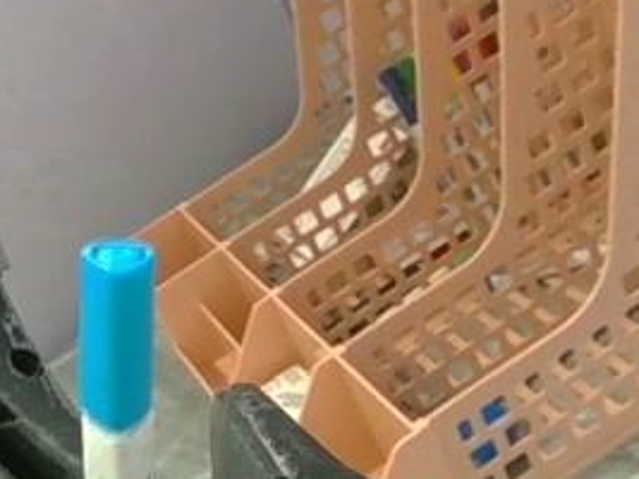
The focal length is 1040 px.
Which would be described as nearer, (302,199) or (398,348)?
(398,348)

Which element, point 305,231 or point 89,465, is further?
point 305,231

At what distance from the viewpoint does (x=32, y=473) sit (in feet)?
0.681

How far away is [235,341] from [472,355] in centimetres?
17.1

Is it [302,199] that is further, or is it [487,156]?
[302,199]

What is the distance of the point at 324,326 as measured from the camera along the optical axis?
66.6 cm

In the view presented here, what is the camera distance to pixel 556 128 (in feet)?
1.903

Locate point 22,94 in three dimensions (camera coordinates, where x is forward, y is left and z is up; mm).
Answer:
(807, 237, 117)

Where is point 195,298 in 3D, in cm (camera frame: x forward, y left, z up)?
(70.5, 8.6, -4.0)

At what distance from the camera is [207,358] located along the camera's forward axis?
69.9 centimetres

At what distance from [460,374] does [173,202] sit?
387mm

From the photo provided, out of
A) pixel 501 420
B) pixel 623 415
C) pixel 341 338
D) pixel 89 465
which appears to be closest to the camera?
pixel 89 465

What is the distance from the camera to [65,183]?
844mm

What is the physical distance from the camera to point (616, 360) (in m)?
0.555

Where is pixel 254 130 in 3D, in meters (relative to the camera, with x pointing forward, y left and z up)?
(0.979, 0.063, 0.101)

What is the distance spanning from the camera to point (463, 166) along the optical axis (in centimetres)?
66.9

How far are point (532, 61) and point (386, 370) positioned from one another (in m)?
0.178

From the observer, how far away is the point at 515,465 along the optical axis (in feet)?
1.808

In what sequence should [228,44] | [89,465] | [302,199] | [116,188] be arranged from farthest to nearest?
[228,44] → [116,188] → [302,199] → [89,465]

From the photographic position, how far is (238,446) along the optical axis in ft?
0.379

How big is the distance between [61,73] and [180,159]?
143mm

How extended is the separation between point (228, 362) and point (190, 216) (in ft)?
0.407

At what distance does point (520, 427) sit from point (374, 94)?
25.8cm
